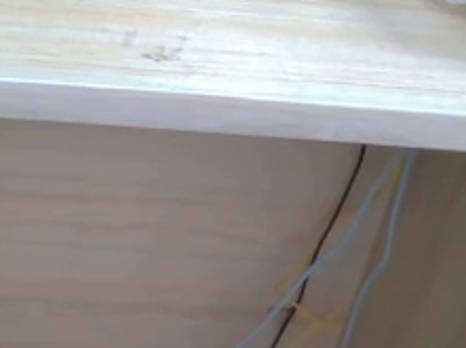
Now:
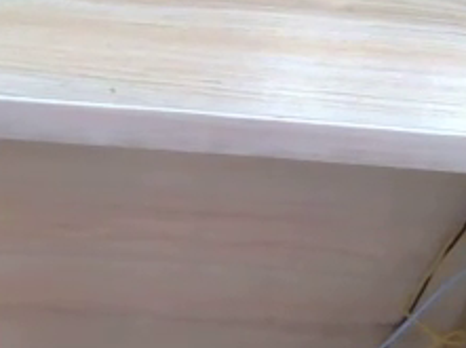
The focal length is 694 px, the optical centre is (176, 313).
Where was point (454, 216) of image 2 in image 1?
[326, 198]
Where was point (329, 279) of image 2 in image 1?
[212, 263]
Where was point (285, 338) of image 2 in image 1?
[179, 323]
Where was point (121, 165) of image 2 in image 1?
out of view
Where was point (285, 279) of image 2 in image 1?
[168, 263]
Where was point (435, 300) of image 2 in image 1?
[320, 284]
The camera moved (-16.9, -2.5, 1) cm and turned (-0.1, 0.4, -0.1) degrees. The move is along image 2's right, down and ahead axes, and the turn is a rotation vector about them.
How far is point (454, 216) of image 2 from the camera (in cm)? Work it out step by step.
Same point in image 1: (326, 198)
Lens distortion: small
Corrected for the turn = (326, 198) rotated by (0.1, -0.4, 0.1) degrees = (321, 197)
Parallax in x = 321 - 454 = -133 px
Pixels from centre = 321 - 176 = 145 px
Depth = (focal length * move right - pixels from centre * move ahead) / parallax = (694 * (-16.9) - 145 * 1) / (-133) = (-11728.6 - 145) / (-133) = -11873.6 / (-133) = 89.3 cm
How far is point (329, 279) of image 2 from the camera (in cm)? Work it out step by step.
Same point in image 1: (212, 263)
Lens distortion: small
Corrected for the turn = (212, 263) rotated by (0.1, -0.4, 0.1) degrees = (207, 262)
Parallax in x = 207 - 329 = -122 px
Pixels from centre = 207 - 176 = 31 px
Depth = (focal length * move right - pixels from centre * move ahead) / parallax = (694 * (-16.9) - 31 * 1) / (-122) = (-11728.6 - 31) / (-122) = -11759.6 / (-122) = 96.4 cm
